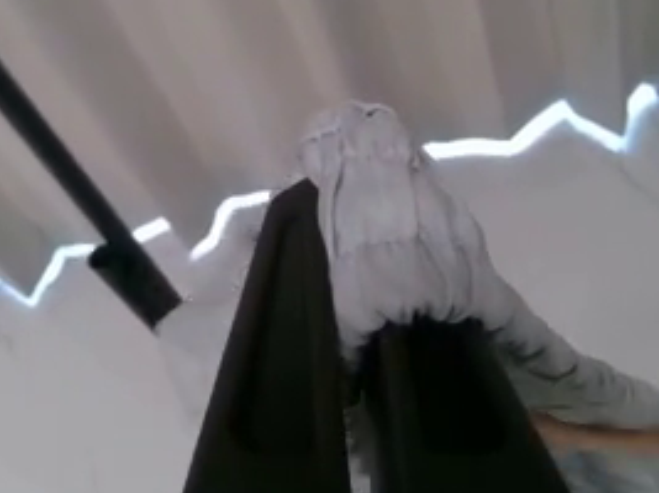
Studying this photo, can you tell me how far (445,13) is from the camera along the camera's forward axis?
1.293m

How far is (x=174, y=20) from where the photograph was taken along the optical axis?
48.76 inches

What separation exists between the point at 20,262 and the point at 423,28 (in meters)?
0.931

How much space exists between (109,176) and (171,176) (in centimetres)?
11.7

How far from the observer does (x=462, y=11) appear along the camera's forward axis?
1285 millimetres

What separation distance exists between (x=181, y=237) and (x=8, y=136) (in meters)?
0.387

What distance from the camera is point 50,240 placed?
1.620 meters

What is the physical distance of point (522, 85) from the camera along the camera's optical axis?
143.1cm

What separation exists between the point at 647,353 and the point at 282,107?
71.2cm

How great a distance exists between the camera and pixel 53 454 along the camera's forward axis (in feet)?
4.665

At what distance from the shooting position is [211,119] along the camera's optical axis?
1418 millimetres

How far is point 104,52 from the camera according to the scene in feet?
4.133

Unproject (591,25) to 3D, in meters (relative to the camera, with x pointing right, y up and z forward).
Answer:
(0.420, 0.357, 1.312)

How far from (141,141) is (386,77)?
44.5cm

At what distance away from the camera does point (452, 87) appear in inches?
56.11

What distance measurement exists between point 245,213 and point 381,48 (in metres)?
0.439

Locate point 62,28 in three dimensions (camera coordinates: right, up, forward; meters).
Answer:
(-0.414, 0.339, 1.201)

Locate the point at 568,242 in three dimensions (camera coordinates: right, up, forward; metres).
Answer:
(0.405, 0.007, 1.391)
